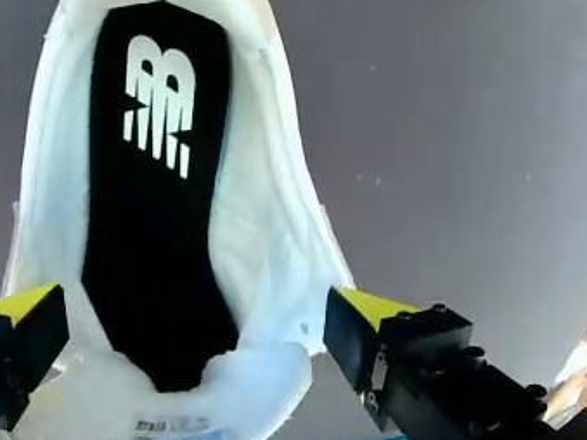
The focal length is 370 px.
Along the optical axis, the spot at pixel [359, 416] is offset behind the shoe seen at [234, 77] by 19.5 centimetres.
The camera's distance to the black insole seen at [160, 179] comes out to 15.0 centimetres.
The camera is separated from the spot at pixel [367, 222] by 24.0 centimetres.
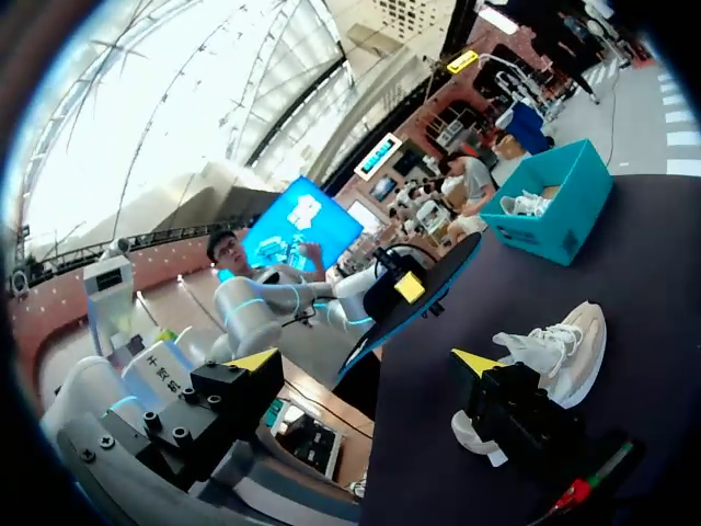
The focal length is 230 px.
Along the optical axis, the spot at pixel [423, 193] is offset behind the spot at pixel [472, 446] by 476.4 centimetres.
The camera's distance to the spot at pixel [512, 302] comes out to 47.8 centimetres.
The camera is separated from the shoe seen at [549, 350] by 20.6 centimetres.
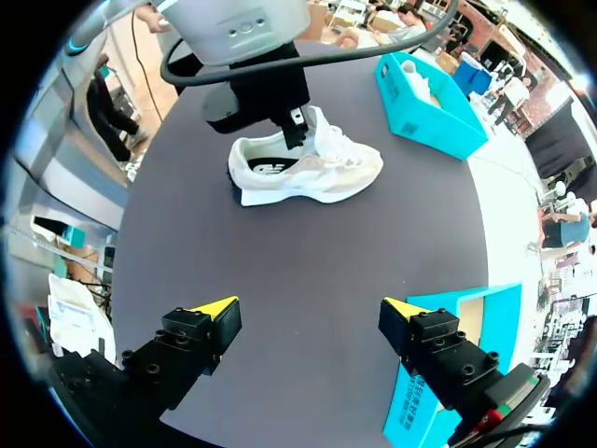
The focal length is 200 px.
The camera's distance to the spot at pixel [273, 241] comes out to 33.9 centimetres.
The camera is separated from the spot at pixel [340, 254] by 34.9 centimetres.
